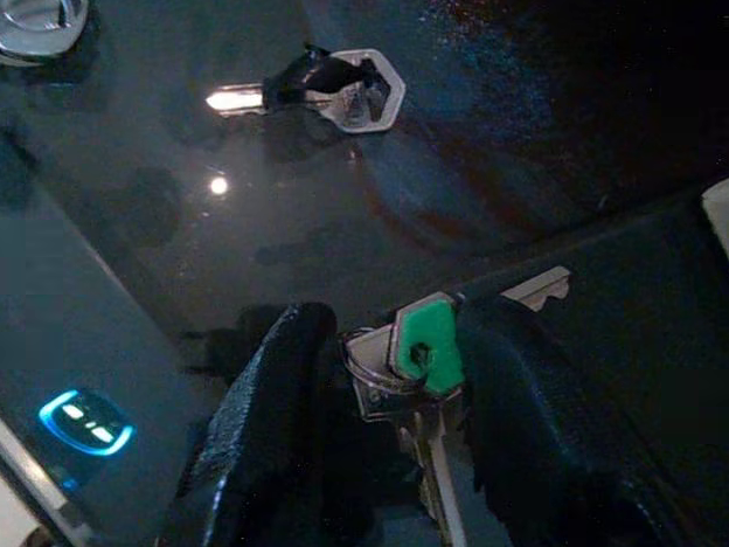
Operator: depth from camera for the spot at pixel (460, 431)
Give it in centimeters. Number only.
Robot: 9.9
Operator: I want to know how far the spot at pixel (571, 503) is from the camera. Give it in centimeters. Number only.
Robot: 6.1
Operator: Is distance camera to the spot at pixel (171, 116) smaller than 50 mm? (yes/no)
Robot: no
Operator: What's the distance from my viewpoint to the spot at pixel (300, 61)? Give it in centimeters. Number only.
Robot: 10.6
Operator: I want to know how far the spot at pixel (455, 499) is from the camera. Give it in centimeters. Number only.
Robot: 10.0
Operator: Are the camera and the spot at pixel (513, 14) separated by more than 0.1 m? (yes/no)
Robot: yes
